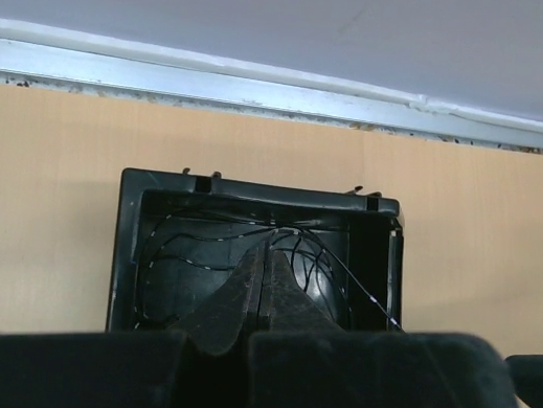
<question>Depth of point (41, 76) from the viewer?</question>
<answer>253 millimeters</answer>
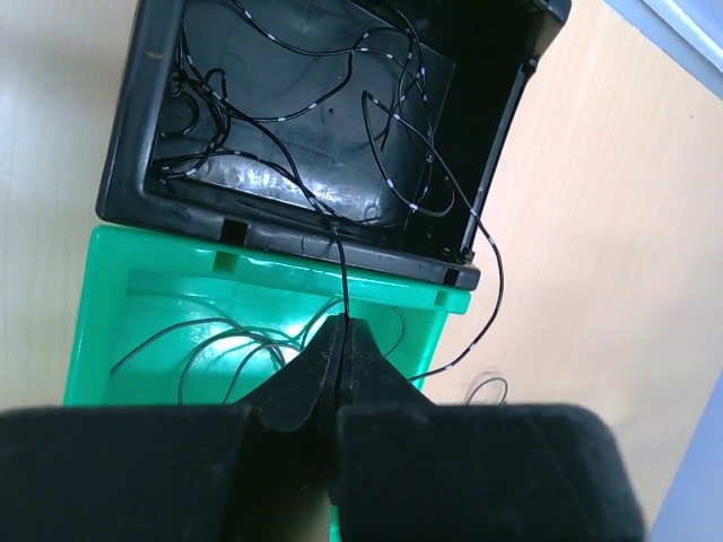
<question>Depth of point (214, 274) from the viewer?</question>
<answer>130 millimeters</answer>
